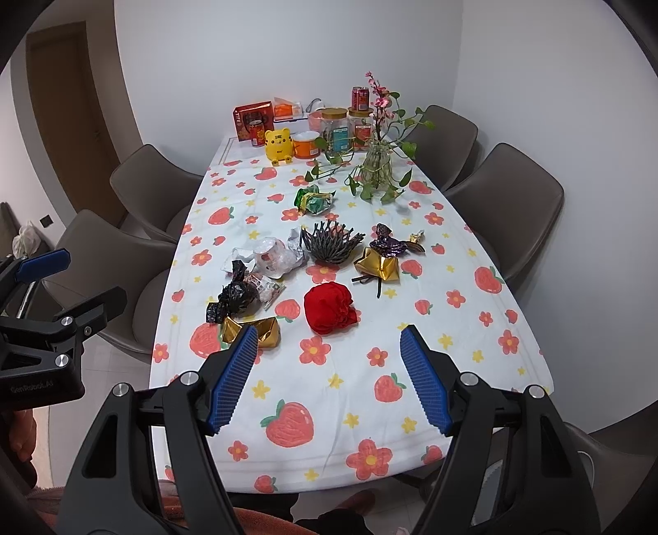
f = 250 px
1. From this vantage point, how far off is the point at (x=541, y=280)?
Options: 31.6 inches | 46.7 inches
31.6 inches
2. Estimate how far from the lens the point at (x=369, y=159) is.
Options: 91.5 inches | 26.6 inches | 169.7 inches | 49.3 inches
26.6 inches
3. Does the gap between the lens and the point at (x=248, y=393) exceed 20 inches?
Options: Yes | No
No
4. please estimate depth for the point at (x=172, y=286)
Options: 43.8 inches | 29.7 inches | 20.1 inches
20.1 inches
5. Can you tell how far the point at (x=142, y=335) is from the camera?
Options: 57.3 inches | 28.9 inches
28.9 inches
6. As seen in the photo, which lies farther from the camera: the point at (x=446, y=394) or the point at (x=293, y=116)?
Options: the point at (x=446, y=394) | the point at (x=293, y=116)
the point at (x=293, y=116)
